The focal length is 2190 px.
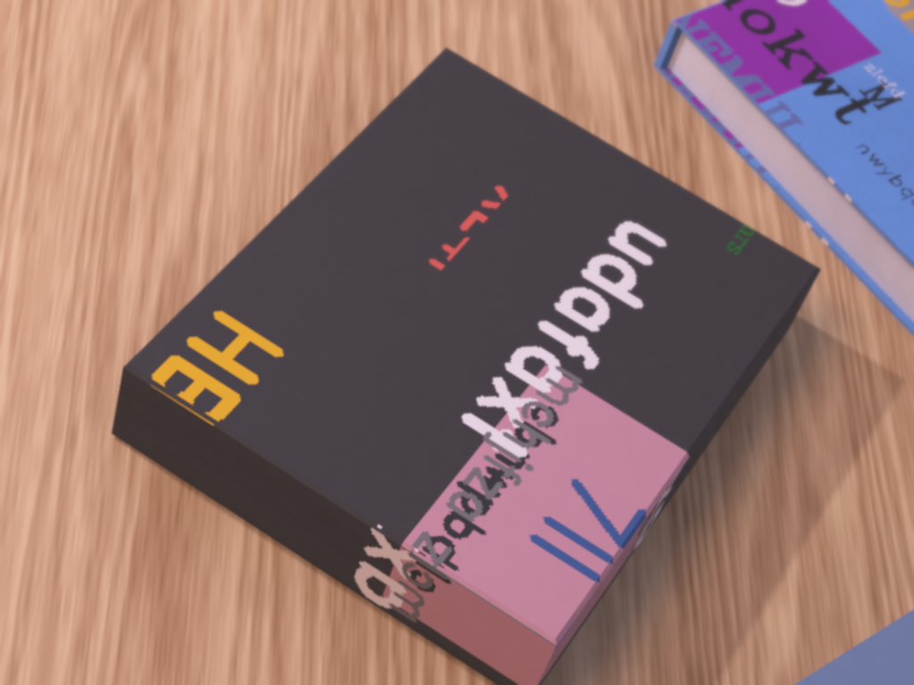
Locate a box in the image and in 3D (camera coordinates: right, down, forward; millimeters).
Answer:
(467, 366), at (2, 4, 411)

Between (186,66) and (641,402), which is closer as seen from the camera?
(641,402)

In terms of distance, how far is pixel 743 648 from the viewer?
0.412 meters

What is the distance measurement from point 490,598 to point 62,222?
4.91 inches

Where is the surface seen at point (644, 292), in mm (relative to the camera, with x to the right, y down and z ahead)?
(37, -10, 433)

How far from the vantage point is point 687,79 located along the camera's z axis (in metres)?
0.505

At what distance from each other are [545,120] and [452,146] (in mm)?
23

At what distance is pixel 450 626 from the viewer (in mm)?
390

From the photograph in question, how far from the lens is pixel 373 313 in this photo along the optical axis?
41.4 centimetres

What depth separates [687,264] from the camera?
441 mm

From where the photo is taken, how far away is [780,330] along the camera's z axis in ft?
1.452

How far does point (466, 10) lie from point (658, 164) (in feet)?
0.195

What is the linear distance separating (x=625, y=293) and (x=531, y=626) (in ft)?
0.270

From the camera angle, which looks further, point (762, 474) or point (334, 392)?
point (762, 474)

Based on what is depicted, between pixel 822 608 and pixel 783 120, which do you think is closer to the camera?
pixel 822 608

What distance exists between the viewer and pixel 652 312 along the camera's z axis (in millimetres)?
431

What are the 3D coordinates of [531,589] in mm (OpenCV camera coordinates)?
(13, 43, 383)

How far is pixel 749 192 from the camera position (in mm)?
491
